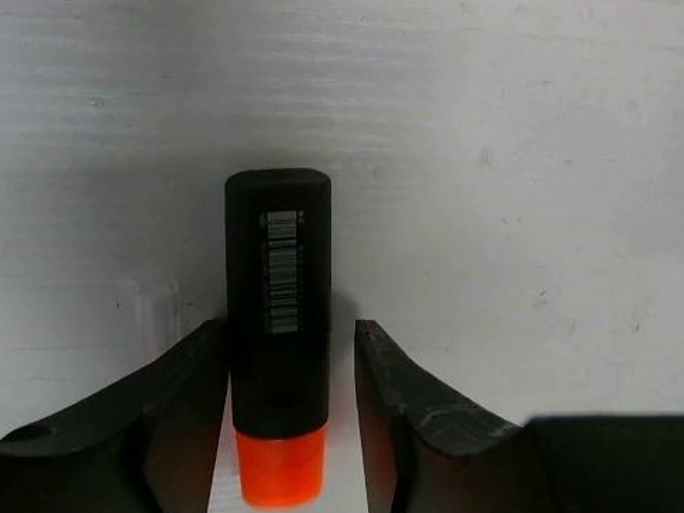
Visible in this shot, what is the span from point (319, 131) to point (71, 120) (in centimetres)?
5.3

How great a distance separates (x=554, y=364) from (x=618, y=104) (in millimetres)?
85

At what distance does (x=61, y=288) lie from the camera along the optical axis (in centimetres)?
13.1

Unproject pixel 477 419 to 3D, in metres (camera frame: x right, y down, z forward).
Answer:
(0.020, 0.024, 0.081)

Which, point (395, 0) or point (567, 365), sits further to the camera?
point (567, 365)

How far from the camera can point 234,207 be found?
12.3 centimetres

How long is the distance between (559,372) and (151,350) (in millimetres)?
131

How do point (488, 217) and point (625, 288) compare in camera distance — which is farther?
point (625, 288)

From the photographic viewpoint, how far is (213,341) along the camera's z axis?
0.125 metres

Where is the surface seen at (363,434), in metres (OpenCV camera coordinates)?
(0.005, 0.040, 0.124)

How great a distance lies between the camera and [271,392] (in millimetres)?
142

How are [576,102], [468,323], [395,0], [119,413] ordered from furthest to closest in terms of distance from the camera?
[468,323], [576,102], [395,0], [119,413]

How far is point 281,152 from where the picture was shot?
127mm

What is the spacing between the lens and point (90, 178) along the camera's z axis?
120 millimetres

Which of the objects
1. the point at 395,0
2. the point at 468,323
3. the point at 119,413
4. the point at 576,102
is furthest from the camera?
the point at 468,323

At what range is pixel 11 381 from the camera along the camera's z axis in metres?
0.141

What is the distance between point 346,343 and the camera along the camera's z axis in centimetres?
16.0

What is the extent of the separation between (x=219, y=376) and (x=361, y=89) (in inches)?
2.93

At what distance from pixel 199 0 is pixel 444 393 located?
3.43 inches

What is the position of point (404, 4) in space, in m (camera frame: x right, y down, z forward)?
(0.013, -0.053, 0.117)

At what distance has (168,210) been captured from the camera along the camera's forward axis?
0.419 feet

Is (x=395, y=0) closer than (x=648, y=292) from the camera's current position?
Yes

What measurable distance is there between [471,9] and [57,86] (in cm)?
8.8
